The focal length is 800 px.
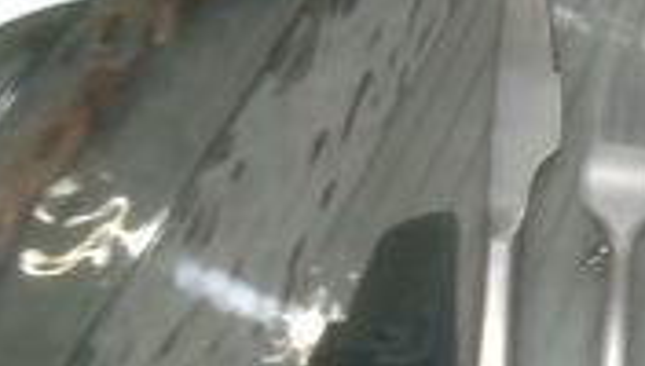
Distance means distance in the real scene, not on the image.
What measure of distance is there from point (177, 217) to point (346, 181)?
75 mm

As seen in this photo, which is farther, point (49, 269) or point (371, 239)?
point (371, 239)

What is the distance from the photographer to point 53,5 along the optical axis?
0.900 feet

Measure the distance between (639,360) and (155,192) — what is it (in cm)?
13.8

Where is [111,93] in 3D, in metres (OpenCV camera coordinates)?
(-0.047, -0.021, 0.202)

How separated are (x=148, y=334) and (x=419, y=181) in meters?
0.095

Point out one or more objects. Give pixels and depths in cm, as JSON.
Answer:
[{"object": "fork", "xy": [621, 177], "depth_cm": 22.2}, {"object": "metal knife", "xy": [514, 129], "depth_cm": 23.6}]

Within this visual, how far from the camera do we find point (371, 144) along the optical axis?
23.9 cm

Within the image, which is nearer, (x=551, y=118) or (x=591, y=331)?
(x=591, y=331)

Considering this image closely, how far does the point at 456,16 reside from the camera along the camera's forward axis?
0.853 feet

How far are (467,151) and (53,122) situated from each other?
0.362 ft

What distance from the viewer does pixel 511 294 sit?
21.2 cm

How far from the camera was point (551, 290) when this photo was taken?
0.693ft

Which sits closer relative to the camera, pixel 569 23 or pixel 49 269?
pixel 49 269

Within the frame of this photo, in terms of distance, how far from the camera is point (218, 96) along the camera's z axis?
0.788 feet

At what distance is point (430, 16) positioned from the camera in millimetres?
244

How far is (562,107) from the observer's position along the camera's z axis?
0.237m

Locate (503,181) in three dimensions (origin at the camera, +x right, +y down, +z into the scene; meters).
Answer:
(0.053, -0.001, 0.229)
